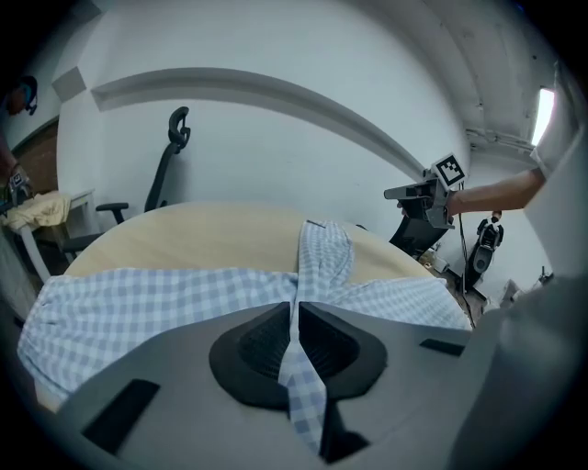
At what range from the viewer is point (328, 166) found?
1.04 metres

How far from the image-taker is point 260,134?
807 mm

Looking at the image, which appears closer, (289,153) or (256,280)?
(256,280)

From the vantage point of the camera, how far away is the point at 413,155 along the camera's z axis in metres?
1.12

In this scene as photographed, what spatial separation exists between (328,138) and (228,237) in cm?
107.1

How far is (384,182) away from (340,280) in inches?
58.67

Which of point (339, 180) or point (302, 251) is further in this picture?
point (339, 180)

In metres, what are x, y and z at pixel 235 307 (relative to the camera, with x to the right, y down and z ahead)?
(-0.069, 0.085, 0.144)

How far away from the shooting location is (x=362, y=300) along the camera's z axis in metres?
0.21

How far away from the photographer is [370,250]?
43.9 centimetres

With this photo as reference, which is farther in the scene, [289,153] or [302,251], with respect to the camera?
[289,153]

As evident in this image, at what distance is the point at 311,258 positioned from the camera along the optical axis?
304 mm

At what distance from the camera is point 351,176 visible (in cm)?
114.3

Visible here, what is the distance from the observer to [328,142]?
95.9 cm

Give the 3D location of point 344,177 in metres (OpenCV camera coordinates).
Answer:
(0.426, -0.496, 1.125)

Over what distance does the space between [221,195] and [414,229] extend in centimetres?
137.3

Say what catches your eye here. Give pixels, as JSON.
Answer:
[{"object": "pants", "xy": [296, 341]}]

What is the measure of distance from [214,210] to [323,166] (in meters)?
0.90
